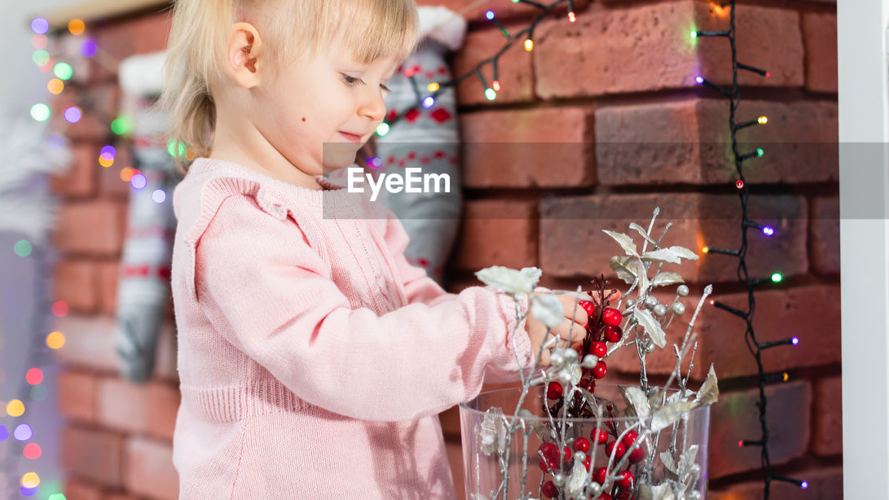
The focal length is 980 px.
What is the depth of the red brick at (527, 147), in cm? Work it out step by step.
Edges: (463, 153), (593, 145)
Physical size ≈ 14.7 cm
Apparent size = √((593 - 463)² + (153 - 145)²) = 130 px
Depth = focal length · physical size / apparent size = 980 · 14.7 / 130 = 110.8 cm
